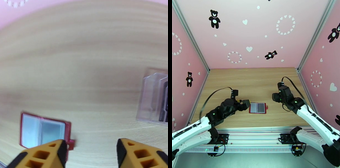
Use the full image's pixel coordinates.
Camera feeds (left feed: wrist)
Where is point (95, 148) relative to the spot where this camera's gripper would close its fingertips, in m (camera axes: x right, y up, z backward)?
(0.016, -0.094, -0.144)

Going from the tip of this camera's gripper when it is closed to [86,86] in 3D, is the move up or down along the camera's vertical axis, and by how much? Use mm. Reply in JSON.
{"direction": "up", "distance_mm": 45}

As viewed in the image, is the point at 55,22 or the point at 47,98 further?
the point at 55,22

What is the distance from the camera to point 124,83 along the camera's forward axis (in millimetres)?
263

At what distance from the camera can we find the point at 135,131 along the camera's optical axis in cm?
22.5

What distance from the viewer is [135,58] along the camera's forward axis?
0.276 metres

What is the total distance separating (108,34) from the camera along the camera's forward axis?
31.6cm

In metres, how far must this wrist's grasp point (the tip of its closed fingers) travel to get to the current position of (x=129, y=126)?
0.176

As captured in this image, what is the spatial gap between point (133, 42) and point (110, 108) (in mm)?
194

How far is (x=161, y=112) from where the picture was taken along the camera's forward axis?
0.664 ft

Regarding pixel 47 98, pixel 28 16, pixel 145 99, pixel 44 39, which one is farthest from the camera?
pixel 28 16

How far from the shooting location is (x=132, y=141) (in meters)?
0.078

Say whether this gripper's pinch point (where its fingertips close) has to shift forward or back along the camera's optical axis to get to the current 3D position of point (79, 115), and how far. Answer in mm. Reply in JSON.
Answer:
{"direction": "forward", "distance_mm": 176}

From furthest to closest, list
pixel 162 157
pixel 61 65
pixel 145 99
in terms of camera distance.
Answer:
pixel 61 65 > pixel 145 99 > pixel 162 157

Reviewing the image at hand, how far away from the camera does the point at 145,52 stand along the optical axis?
275 millimetres

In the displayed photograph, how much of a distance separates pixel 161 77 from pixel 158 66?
0.032 metres

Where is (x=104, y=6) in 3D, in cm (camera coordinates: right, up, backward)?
(7.5, 29.5, -36.4)

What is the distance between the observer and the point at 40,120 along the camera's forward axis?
270 millimetres

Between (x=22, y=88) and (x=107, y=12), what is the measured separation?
15.03 inches

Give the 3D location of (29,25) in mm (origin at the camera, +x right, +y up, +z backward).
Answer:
(-250, 267, -429)

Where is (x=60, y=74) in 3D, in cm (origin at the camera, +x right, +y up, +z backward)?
(-6.3, 2.5, -30.7)

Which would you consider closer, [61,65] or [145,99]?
[145,99]

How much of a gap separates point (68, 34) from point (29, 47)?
6.12 inches

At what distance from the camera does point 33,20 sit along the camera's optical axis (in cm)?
43.8

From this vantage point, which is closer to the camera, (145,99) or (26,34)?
(145,99)

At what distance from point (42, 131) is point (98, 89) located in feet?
0.576

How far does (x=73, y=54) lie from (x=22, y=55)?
21.0 cm
